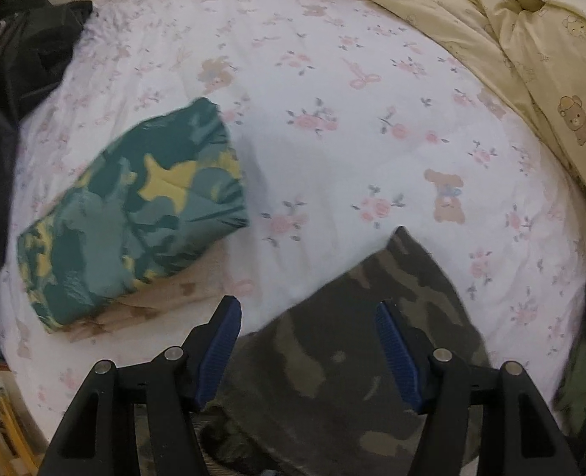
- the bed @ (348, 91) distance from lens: 0.27 m
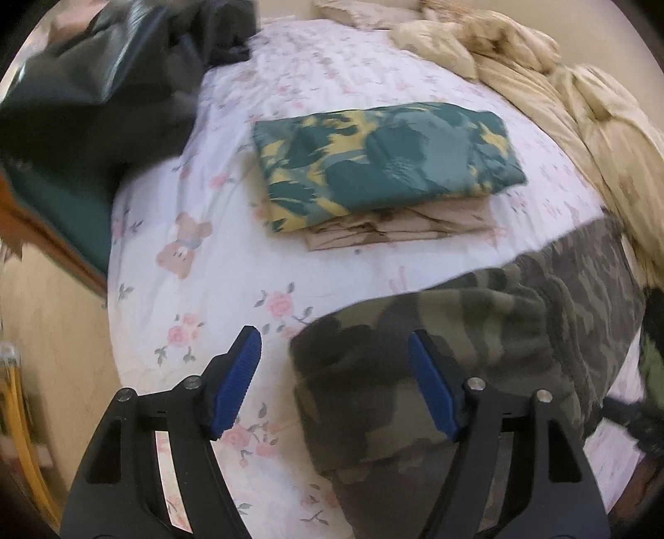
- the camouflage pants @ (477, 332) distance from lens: 0.13 m
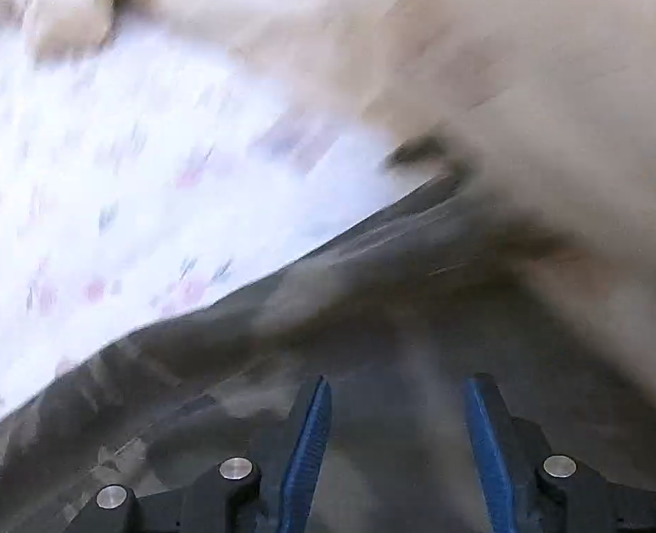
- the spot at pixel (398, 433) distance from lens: 0.17 m
